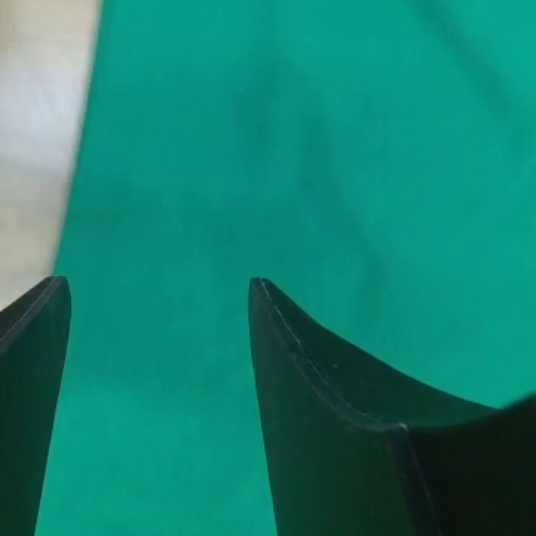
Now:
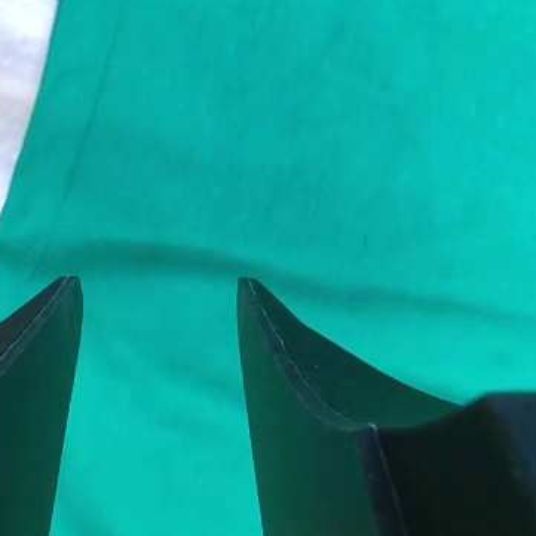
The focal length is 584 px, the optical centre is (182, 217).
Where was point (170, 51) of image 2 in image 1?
hidden
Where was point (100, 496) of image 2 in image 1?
out of view
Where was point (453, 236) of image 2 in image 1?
hidden
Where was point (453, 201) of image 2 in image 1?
hidden
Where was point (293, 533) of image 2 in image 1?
on the gripper
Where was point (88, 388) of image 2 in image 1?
out of view
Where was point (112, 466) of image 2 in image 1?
out of view
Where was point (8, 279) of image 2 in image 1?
out of view
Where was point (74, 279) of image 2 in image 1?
on the gripper
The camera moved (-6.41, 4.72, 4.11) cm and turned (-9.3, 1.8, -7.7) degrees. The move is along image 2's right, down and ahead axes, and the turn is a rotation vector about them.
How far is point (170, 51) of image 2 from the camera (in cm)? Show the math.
In image 1: hidden, so can't triangulate
Estimated depth: about 19.4 cm
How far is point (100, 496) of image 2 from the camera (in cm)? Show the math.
In image 1: out of view, so can't triangulate
Estimated depth: about 25.2 cm
